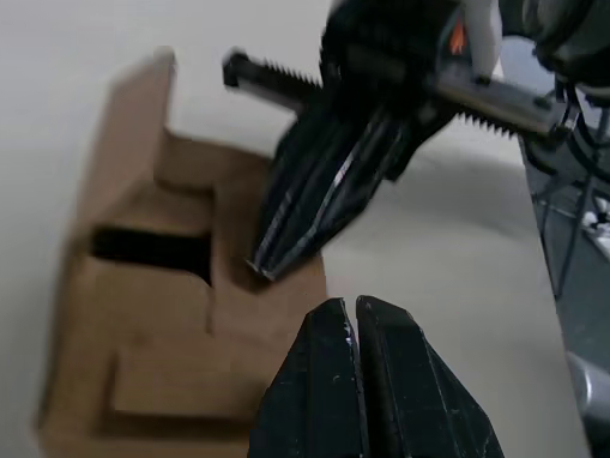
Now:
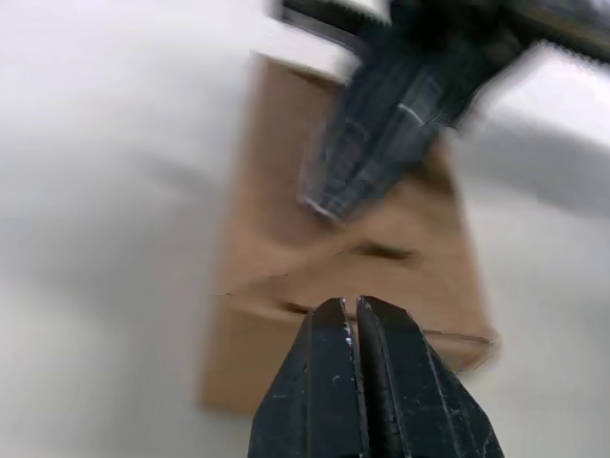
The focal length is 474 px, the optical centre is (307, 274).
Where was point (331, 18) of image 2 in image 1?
moved
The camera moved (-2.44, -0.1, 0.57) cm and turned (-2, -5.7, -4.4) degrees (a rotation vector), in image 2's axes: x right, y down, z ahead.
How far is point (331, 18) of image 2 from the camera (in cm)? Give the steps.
In image 1: it moved, so can't triangulate
Estimated depth ≈ 15.6 cm
